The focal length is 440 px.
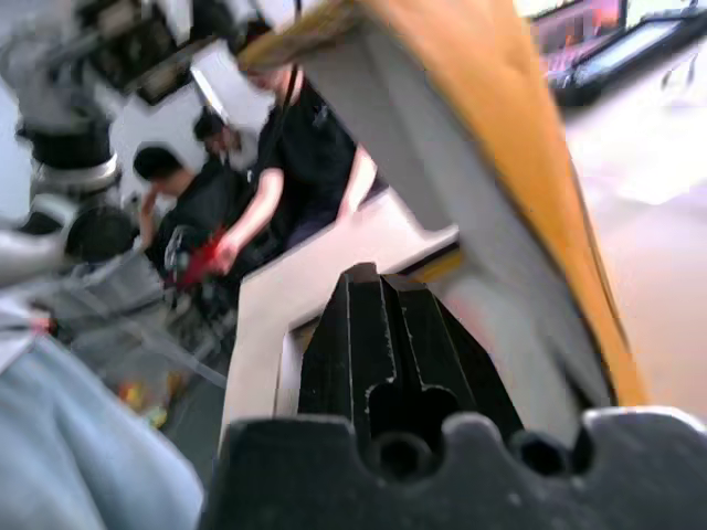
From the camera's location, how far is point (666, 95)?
476mm

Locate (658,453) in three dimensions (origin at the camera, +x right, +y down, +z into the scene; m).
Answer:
(0.035, 0.021, 0.049)

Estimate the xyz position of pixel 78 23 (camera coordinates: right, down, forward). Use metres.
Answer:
(-0.147, -0.132, 0.236)

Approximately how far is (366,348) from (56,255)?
1.249 feet

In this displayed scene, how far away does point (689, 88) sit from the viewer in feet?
1.506

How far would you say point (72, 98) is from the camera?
277 millimetres

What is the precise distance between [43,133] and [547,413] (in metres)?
0.363

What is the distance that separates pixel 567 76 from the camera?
1.830ft

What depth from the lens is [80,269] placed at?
39.9 cm

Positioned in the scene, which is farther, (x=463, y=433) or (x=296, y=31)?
(x=296, y=31)

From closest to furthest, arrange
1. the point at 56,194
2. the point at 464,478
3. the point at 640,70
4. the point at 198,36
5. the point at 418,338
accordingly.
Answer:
the point at 464,478
the point at 418,338
the point at 198,36
the point at 56,194
the point at 640,70

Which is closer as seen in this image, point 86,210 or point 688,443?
point 688,443

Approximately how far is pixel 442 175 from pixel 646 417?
0.464 feet

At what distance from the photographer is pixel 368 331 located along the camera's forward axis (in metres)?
0.072

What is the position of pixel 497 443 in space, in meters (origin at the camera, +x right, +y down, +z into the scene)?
(0.018, 0.022, 0.052)

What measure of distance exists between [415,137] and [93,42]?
190 mm

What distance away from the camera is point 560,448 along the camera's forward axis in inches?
2.06

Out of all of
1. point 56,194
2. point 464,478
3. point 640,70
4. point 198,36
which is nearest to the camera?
point 464,478

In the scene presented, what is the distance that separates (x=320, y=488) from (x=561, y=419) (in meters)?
0.197

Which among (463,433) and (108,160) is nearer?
(463,433)

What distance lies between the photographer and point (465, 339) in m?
0.074

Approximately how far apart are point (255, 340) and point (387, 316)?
50.6 centimetres

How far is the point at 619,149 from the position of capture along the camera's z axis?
0.437 meters
